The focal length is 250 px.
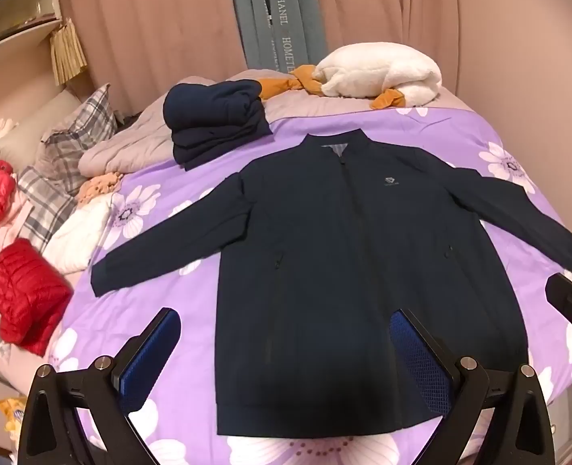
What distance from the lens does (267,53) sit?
1110 millimetres

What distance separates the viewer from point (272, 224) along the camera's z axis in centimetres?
47.4

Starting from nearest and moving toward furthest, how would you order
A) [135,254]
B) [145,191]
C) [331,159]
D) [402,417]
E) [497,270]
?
[402,417] → [497,270] → [135,254] → [331,159] → [145,191]

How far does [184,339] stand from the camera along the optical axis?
34.5 cm

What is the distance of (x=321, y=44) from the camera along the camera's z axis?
106.3 cm

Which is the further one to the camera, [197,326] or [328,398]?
[197,326]

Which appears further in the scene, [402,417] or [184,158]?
[184,158]

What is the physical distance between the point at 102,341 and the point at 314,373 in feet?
1.309

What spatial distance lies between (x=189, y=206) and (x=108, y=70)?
4.534 ft

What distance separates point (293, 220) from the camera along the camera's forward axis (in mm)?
472

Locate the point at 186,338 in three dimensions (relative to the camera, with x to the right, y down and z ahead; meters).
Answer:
(-0.157, 0.166, 0.345)

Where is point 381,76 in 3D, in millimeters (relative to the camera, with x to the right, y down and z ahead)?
(317, -521, 664)

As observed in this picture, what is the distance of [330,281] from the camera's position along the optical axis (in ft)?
1.231

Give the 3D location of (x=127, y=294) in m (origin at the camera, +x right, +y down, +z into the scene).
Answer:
(-0.324, 0.124, 0.421)

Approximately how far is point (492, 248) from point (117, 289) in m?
0.757

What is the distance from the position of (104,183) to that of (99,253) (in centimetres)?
35.7

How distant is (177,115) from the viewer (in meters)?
0.661

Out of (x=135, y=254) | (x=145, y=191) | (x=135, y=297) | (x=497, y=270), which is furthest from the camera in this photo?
(x=145, y=191)

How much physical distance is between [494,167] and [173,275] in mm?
864

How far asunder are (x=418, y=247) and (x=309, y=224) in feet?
0.667

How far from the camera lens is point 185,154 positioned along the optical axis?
68.9 cm

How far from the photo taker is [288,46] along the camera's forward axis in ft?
3.564
